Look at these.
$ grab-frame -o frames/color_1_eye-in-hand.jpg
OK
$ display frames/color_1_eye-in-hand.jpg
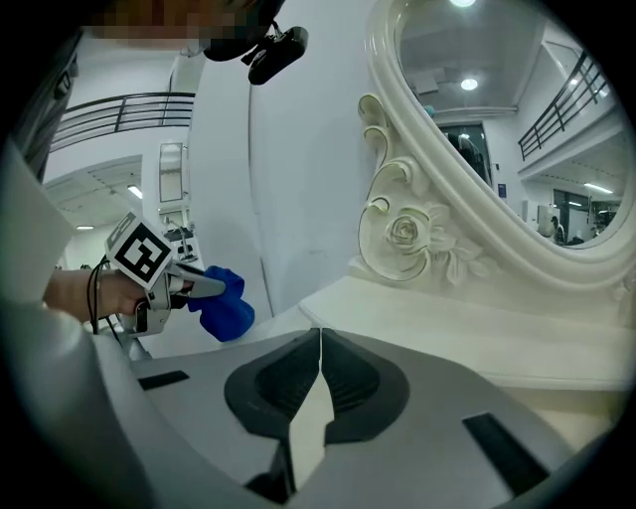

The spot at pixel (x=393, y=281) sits 23.2 cm from the camera.
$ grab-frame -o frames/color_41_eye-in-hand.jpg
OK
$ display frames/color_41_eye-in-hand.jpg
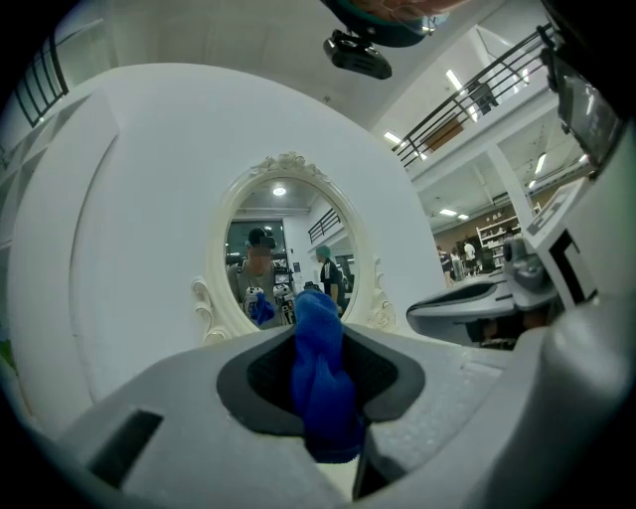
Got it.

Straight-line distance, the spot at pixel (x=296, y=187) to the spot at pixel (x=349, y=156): 45.4 cm.
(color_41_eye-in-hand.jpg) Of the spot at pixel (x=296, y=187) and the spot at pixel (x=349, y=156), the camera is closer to the spot at pixel (x=296, y=187).
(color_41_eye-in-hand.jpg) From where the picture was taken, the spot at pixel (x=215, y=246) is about 36.1 cm away.
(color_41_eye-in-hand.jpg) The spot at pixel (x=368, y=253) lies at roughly 57.1 cm from the camera.
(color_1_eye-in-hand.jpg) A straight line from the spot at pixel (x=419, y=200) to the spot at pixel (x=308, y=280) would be 36.2 cm long.
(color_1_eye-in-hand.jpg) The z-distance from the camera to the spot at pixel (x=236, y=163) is 51.2 cm.
